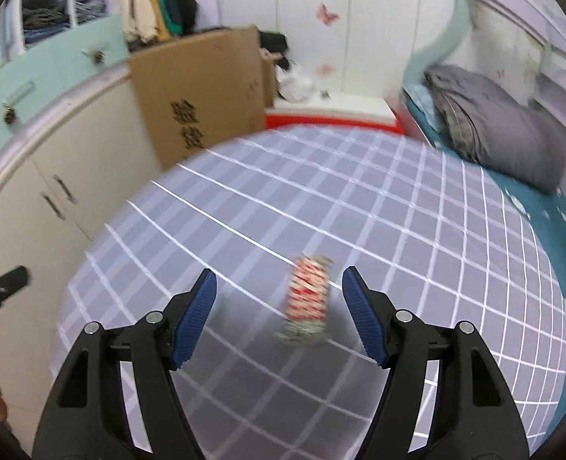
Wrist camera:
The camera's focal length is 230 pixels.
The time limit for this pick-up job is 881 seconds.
<question>How far does the camera sit from the small red-and-white patterned wrapper at x=308, y=300?</question>
<answer>0.145m</answer>
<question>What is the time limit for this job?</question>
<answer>The time limit is 881 seconds.</answer>
<question>Say the depth of the grey checked cloth at x=353, y=191.</question>
<answer>0.220m</answer>
<question>Compute the depth of point x=221, y=345 in camera coordinates.</question>
<answer>0.136m</answer>
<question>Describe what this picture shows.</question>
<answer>A two-fingered black gripper with blue tips is held over a pale surface with a dark grid pattern, where a small red-and-white patterned item lies, with a cardboard box, cabinets and a grey cushion behind.</answer>
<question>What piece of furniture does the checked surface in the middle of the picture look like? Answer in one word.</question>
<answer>Table</answer>
<question>How far is point x=405, y=187 located from point x=205, y=180?</question>
<answer>0.217m</answer>
